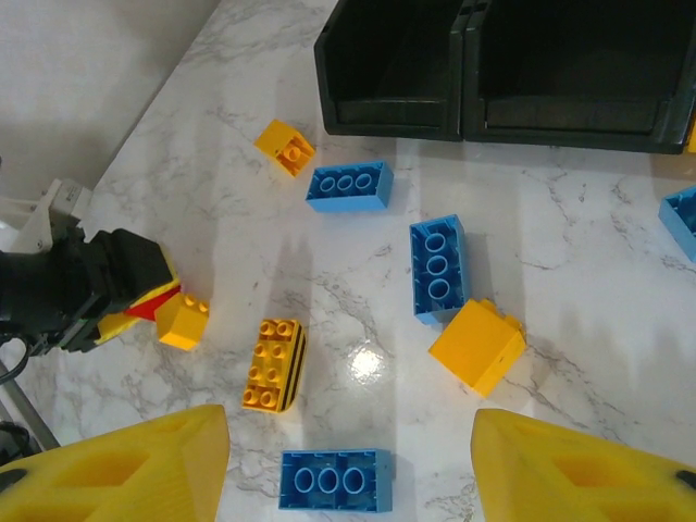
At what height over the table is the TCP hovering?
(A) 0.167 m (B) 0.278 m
A

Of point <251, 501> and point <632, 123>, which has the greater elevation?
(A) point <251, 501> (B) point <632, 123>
B

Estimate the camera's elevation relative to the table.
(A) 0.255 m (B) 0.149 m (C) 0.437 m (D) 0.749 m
A

